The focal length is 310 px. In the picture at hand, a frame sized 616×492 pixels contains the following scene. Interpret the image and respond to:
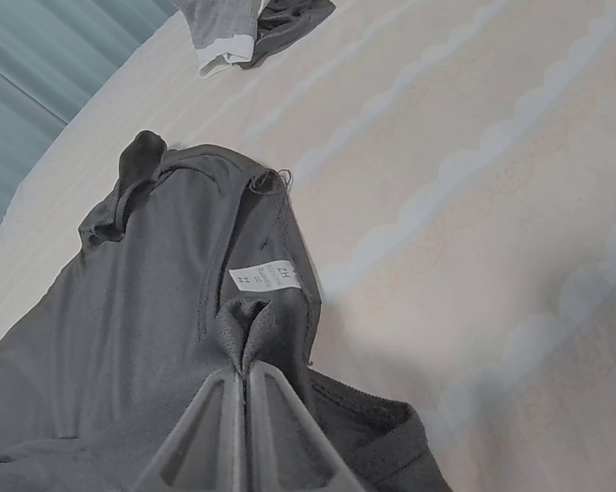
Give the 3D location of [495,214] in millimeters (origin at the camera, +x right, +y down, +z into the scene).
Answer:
(84, -12, 133)

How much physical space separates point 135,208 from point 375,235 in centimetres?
23.1

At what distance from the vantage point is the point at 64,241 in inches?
14.35

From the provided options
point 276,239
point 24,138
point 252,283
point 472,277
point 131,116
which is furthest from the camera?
point 24,138

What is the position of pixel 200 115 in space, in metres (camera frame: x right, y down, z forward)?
(-0.117, -0.147, 0.316)

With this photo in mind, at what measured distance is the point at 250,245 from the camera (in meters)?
0.19

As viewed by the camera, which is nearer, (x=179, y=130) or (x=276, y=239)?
(x=276, y=239)

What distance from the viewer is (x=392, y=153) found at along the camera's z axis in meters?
0.17

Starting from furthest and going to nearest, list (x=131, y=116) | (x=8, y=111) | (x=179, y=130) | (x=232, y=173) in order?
1. (x=8, y=111)
2. (x=131, y=116)
3. (x=179, y=130)
4. (x=232, y=173)

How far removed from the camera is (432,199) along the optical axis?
151 mm

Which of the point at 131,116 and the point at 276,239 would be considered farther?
the point at 131,116

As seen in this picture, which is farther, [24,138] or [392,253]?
[24,138]

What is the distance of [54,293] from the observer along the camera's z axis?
28.8 centimetres

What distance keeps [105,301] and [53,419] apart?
0.12 m

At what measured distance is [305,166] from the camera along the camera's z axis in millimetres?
201

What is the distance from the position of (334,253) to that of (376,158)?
61 millimetres

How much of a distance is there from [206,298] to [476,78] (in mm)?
210

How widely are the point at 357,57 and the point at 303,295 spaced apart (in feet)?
0.64

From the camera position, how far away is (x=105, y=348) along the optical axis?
214mm

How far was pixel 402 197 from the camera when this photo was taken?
159mm

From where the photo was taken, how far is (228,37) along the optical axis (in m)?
0.30

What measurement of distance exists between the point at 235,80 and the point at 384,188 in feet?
0.81

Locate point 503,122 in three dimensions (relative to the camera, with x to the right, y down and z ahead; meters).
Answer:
(0.105, -0.060, 0.147)
